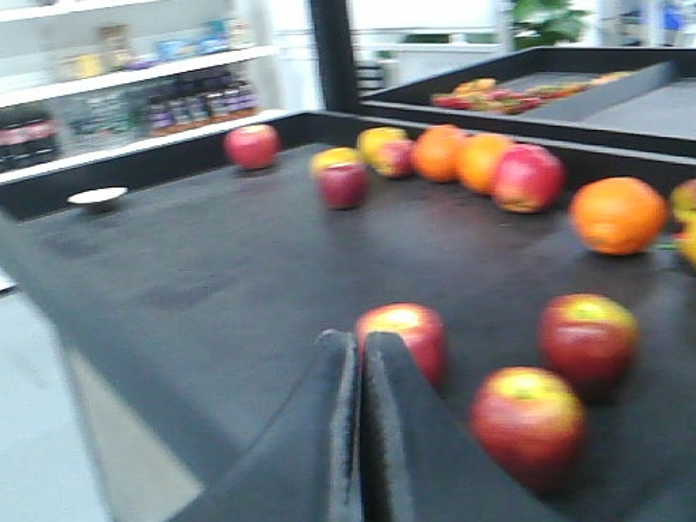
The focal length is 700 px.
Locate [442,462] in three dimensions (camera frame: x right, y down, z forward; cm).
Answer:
(1.0, 2.2, 7.9)

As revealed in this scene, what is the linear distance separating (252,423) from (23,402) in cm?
174.0

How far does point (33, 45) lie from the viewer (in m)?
2.912

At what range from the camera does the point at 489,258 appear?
2.815ft

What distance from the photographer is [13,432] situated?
1.865 meters

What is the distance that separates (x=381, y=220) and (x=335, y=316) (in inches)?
11.63

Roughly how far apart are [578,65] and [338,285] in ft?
4.426

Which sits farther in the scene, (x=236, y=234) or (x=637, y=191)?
(x=236, y=234)

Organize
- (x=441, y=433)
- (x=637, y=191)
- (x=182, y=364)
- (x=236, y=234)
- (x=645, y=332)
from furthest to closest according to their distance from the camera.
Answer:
(x=236, y=234) → (x=637, y=191) → (x=645, y=332) → (x=182, y=364) → (x=441, y=433)

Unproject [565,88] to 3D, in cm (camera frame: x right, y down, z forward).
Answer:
(50.1, -40.0, 158.6)

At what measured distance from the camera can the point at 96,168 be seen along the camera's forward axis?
1.277 metres

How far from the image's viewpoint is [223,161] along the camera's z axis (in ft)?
4.684

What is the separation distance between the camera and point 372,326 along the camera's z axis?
592mm

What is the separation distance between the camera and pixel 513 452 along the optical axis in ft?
1.507

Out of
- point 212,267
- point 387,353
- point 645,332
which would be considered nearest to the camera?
point 387,353

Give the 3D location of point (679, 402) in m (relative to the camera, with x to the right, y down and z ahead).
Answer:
(0.262, 0.112, 0.562)

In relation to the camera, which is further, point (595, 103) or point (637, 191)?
point (595, 103)

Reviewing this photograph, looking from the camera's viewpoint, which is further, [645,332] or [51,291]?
[51,291]

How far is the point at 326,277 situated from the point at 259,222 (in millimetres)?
256

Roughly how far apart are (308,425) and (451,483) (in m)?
0.020

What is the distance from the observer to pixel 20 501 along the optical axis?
161.1 cm

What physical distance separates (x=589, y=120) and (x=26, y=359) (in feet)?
5.923

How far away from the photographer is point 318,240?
98.6 cm
